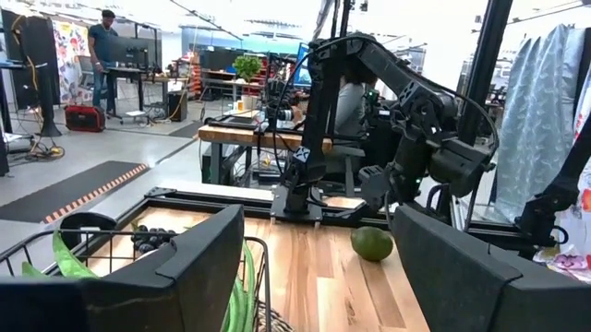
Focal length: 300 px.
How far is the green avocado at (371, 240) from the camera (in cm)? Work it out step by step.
Physical size ≈ 6.8 cm
Edge pixels: (369, 260), (374, 227)
Apparent size = sqrt((374 - 369)^2 + (260 - 227)^2) = 33 px
Depth = focal length * physical size / apparent size = 300 * 6.8 / 33 = 61.8 cm
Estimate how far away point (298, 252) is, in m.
0.62
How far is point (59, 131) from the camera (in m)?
4.27
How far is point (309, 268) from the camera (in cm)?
57.5
